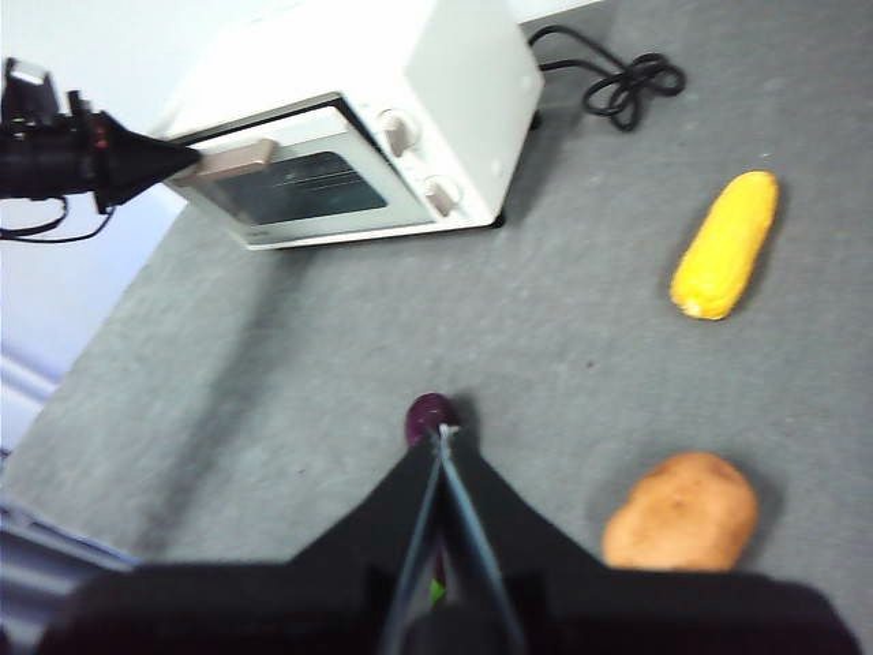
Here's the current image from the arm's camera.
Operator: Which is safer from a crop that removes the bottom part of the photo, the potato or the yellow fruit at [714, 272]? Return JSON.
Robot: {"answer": "the yellow fruit"}
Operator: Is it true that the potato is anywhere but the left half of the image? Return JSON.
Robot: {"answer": "yes"}
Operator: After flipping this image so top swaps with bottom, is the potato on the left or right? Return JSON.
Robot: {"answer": "right"}
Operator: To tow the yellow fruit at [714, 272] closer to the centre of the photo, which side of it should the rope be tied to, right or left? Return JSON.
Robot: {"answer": "left"}
